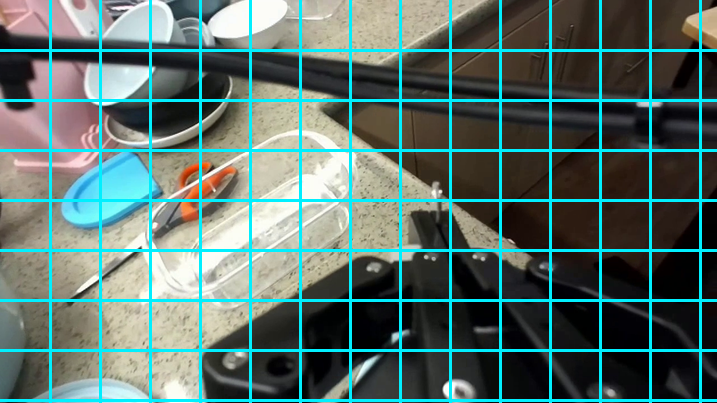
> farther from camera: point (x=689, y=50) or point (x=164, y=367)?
point (x=689, y=50)
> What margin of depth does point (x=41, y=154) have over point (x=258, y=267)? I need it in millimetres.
136
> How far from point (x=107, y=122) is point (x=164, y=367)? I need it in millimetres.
358
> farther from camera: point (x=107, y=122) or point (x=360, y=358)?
point (x=107, y=122)
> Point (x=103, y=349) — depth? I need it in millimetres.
368
